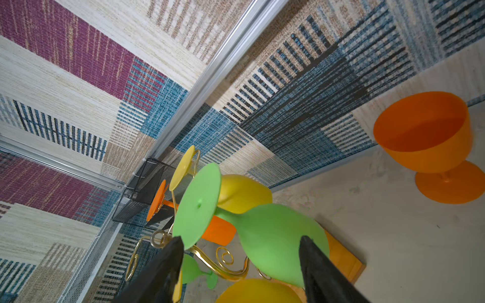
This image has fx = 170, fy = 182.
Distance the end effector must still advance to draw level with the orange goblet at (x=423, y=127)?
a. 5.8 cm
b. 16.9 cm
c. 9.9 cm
b. 16.9 cm
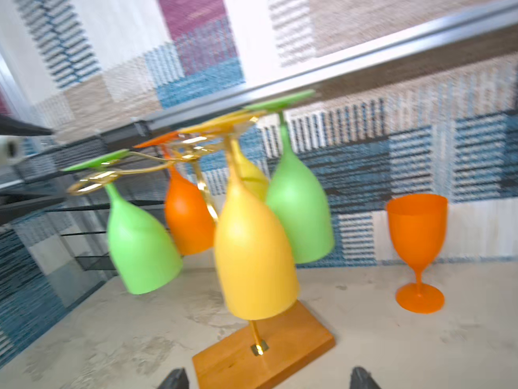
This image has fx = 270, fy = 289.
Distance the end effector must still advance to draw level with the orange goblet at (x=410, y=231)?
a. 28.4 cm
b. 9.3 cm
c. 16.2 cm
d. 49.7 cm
a. 28.4 cm
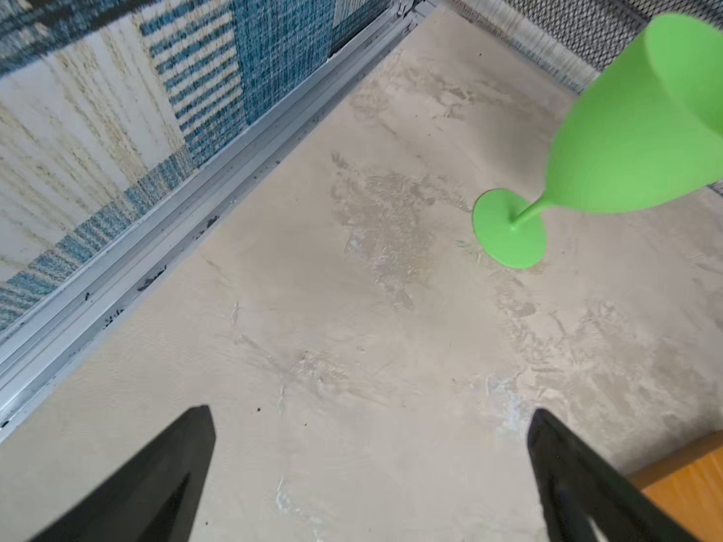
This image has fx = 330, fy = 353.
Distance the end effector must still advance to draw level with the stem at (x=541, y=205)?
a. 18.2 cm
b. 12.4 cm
a. 18.2 cm
